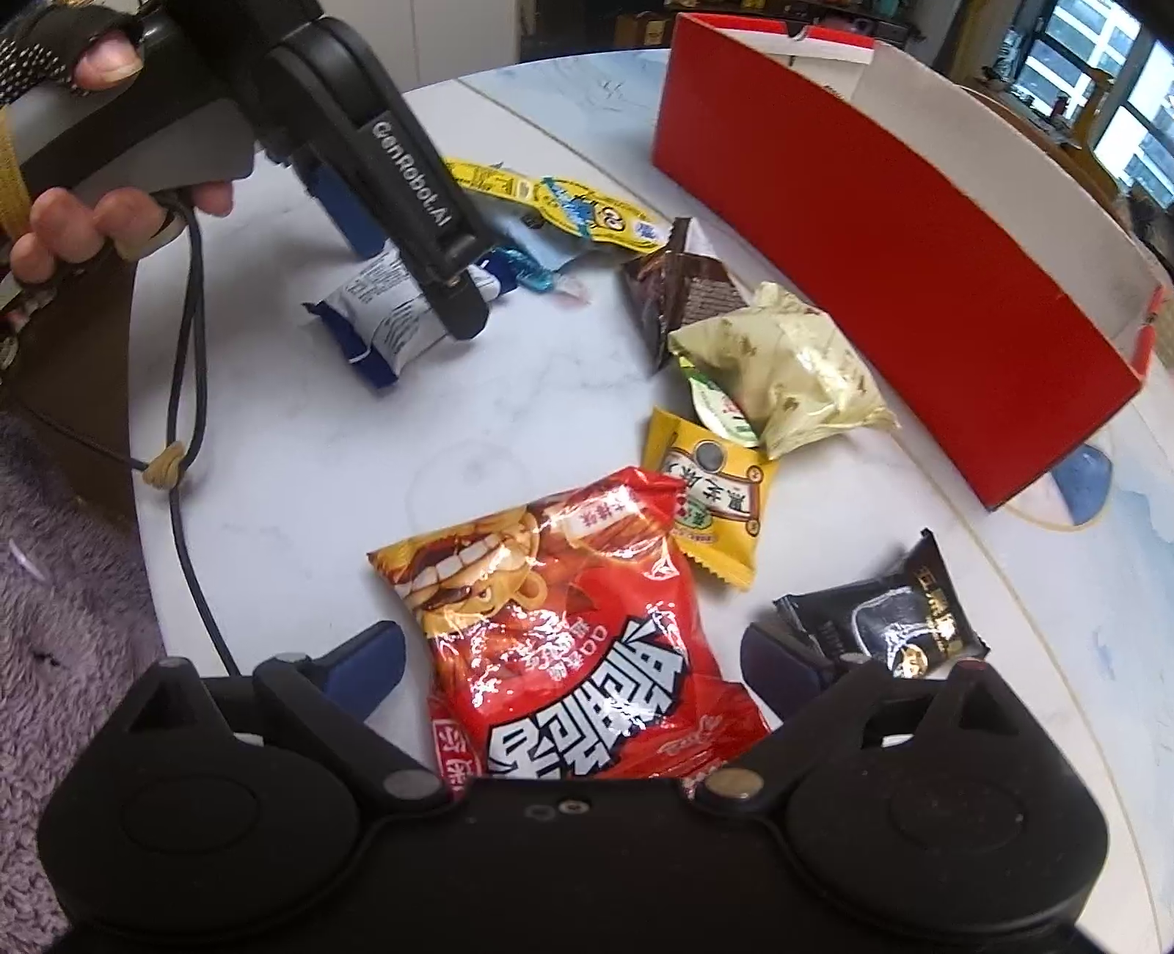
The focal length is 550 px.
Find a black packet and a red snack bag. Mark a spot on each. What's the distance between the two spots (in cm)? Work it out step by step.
Black packet: at (896, 617), depth ≈ 15.8 cm
Red snack bag: at (573, 624), depth ≈ 14.9 cm
Gap in the image plane ≈ 10.8 cm
Depth gap = 15.8 - 14.9 = 0.9 cm
Total distance = sqrt(gap in the image plane^2 + depth gap^2) = sqrt(10.8^2 + 0.9^2) = 10.8 cm
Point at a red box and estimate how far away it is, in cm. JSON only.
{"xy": [918, 235], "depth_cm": 17.2}
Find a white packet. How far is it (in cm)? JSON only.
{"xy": [389, 309], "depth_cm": 20.6}
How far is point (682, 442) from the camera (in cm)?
18.5
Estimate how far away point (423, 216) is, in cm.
12.7
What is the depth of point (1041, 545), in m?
0.205
